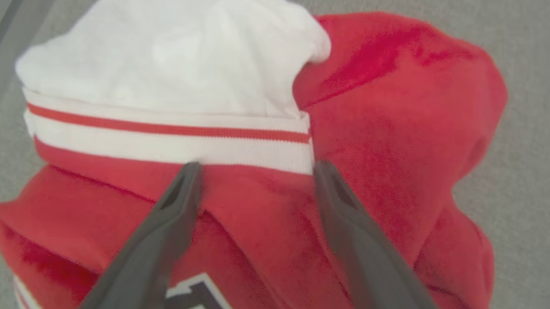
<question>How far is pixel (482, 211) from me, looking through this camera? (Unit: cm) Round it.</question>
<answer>Looks like 15 cm.</answer>
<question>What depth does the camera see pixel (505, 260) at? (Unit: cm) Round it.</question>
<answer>Pixel (505, 260) sits about 15 cm away.</answer>
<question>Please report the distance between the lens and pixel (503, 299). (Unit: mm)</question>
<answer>The camera is 150 mm from pixel (503, 299).</answer>
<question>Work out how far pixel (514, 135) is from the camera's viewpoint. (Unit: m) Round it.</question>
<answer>I'd estimate 0.16 m.</answer>
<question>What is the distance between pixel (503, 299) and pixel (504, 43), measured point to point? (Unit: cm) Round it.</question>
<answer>They're about 15 cm apart.</answer>
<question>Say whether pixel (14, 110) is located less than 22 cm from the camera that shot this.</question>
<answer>yes</answer>
